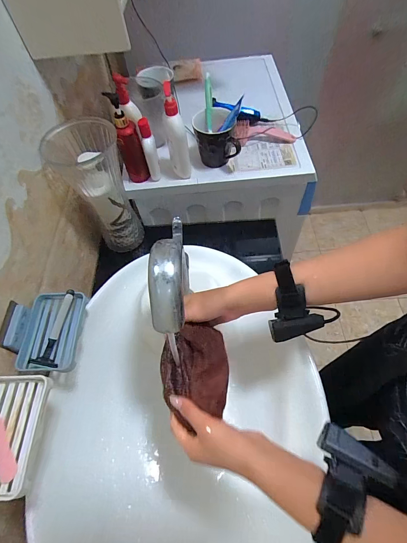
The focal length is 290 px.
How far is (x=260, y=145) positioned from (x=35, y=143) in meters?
0.512

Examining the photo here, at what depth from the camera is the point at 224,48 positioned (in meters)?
1.134

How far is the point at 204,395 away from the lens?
35.2 cm

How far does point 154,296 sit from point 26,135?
395 mm

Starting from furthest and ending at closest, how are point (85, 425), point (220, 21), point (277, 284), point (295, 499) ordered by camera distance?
point (220, 21), point (85, 425), point (277, 284), point (295, 499)

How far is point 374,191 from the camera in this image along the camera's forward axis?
1.601 meters

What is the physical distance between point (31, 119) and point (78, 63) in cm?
28.3

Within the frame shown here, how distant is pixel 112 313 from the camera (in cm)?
55.0

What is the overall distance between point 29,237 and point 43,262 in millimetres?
54

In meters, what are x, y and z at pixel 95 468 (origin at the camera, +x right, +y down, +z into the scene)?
(-0.175, 0.318, 0.465)

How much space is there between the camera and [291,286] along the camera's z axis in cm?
35.9

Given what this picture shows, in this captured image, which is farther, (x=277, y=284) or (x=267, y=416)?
(x=267, y=416)

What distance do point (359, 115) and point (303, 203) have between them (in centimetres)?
86.8

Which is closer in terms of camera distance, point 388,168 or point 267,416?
point 267,416

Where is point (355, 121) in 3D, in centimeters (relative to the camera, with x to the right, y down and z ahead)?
(70.2, -68.9, 132.4)

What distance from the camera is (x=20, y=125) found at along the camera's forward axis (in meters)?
0.482

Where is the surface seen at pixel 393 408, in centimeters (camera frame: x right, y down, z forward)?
(24.2, 17.4, 36.6)

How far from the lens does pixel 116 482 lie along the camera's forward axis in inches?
18.31

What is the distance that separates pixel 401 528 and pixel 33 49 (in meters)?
0.993

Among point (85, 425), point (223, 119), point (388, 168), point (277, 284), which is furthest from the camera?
point (388, 168)

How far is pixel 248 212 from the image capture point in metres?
0.784

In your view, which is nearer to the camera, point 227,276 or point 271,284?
point 271,284

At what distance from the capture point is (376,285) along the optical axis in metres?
0.332
